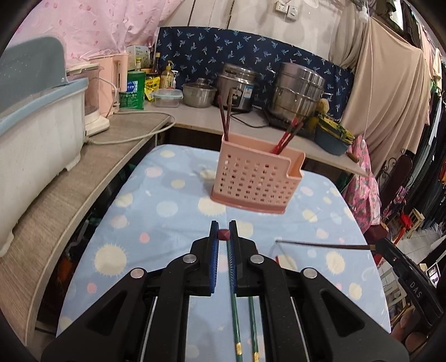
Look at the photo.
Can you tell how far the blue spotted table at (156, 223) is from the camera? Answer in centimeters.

30.7 centimeters.

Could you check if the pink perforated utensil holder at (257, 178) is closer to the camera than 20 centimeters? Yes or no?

No.

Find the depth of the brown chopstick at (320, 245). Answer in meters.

0.329 meters.

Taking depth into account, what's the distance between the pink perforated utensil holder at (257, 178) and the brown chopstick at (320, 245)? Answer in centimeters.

22.1 centimeters.

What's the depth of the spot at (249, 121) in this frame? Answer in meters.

0.825 meters.

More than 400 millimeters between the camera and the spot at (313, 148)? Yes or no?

Yes.

